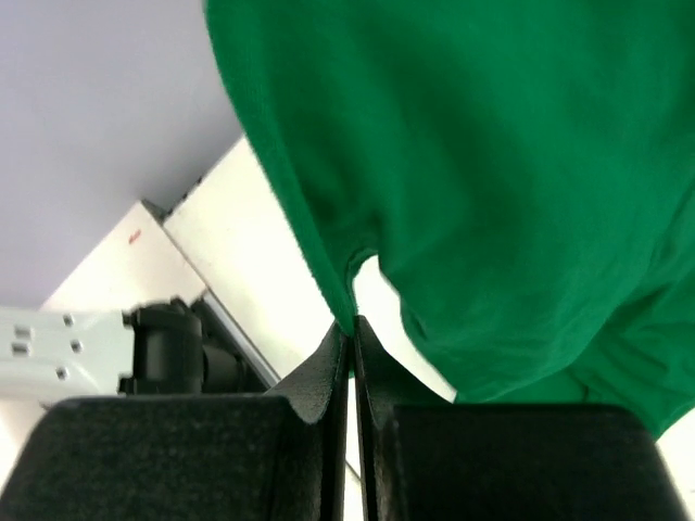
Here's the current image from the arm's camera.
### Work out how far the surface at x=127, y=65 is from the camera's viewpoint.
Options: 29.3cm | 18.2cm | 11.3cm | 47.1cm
47.1cm

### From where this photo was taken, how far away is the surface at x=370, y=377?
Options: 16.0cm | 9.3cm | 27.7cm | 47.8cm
9.3cm

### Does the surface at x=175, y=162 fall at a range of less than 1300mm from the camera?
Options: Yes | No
Yes

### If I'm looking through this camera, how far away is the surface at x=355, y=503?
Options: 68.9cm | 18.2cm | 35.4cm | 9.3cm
35.4cm

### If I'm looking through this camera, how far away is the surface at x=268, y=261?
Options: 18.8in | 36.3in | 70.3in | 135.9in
18.8in

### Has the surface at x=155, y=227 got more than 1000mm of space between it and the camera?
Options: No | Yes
No

